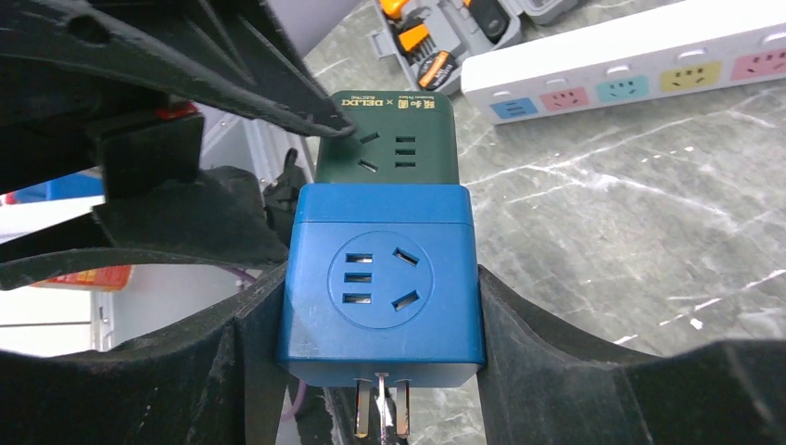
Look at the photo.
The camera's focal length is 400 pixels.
Bucketing x into two bins where bin 0 is the left half, which does the power strip fall in, column 0 or column 1?
1) column 1
2) column 0
1) column 1
If the gripper ignored the item closer to the image's top edge, which of the blue cube near (383,297) or the power strip would it pick?
1) the blue cube
2) the power strip
1) the blue cube
For someone standing across from the camera and looking straight back at it, is the blue cube near (383,297) to the right or left of the power strip?
1) right
2) left
1) right
Flicking between left and right images of a stereo camera here, which would appear to jump less: the power strip or the blue cube near (383,297)?
1) the power strip
2) the blue cube
1) the power strip
Suppose one were moved onto the camera's line of sight to the other, both keeping their distances. Which of the blue cube near (383,297) or the power strip would be blocked?
1) the blue cube
2) the power strip
2) the power strip
